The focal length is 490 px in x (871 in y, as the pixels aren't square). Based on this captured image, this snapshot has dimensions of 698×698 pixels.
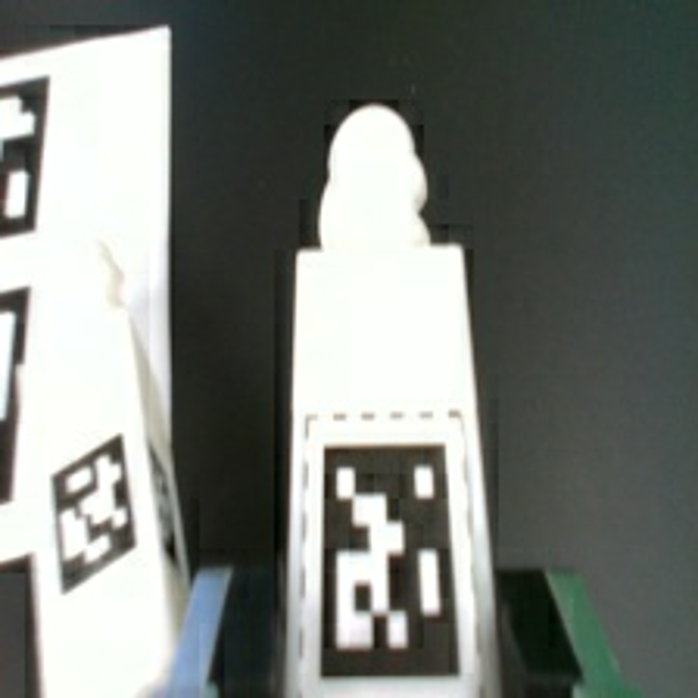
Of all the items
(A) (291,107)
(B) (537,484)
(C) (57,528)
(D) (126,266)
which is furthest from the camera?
(A) (291,107)

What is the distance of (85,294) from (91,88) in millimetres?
88

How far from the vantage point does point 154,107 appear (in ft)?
0.70

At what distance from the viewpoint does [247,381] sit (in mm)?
176

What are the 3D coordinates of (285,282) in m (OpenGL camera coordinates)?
(-0.026, 0.013, -0.189)

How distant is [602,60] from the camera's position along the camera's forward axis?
0.23 m

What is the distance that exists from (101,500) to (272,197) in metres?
0.10

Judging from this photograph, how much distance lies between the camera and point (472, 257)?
193 mm

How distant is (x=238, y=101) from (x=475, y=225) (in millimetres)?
106

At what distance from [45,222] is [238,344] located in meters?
0.08

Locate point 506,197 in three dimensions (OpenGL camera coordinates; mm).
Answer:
(62, 34, -202)

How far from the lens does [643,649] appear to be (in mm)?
152

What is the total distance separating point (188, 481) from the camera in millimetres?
165

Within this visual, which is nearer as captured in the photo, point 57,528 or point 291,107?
point 57,528

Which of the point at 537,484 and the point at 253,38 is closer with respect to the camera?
the point at 537,484

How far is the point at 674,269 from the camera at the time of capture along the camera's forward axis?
7.57 inches

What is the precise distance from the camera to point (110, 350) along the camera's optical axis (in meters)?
0.14
